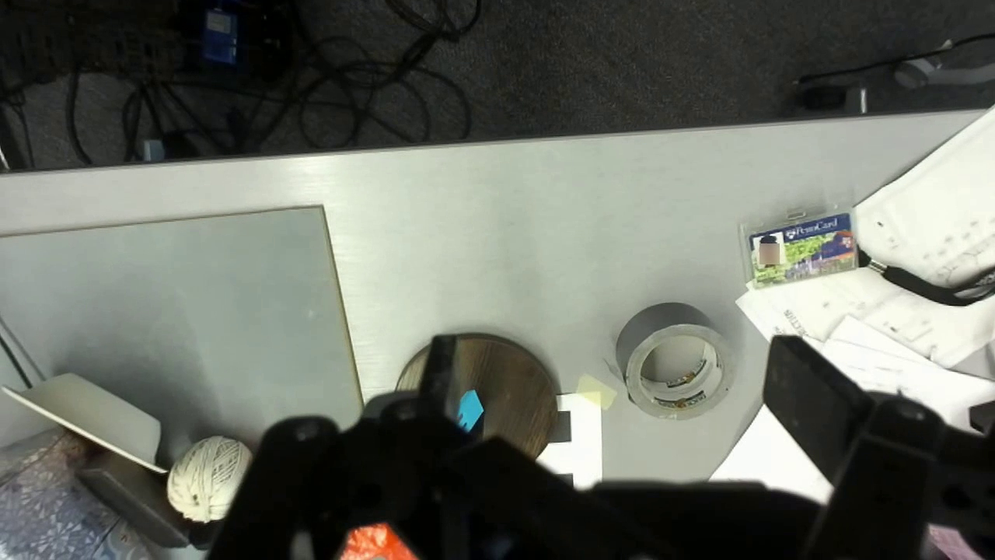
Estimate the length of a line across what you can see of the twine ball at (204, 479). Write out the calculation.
Actual size ≈ 8.2 cm
Endpoints: (186, 517), (224, 437)
Size in the image = √((224 − 186)² + (517 − 437)²) = 89 px
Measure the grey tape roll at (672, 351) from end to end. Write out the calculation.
Actual size ≈ 11.1 cm
Endpoints: (646, 309), (700, 414)
Size in the image = √((700 − 646)² + (414 − 309)²) = 118 px
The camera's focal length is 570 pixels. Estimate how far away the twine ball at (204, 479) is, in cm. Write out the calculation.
Distance from the camera = focal length × actual size / size in the image = 570 × 8.2 / 89 = 52.5 cm
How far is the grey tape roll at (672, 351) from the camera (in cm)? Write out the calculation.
Distance from the camera = focal length × actual size / size in the image = 570 × 11.1 / 118 = 53.6 cm
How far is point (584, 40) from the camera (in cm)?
115.2
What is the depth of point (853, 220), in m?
0.513
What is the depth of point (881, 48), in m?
1.149
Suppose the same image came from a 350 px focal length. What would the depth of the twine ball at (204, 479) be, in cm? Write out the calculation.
Distance from the camera = focal length × actual size / size in the image = 350 × 8.2 / 89 = 32.2 cm
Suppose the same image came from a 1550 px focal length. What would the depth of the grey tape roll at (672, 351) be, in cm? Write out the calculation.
Distance from the camera = focal length × actual size / size in the image = 1550 × 11.1 / 118 = 145.8 cm
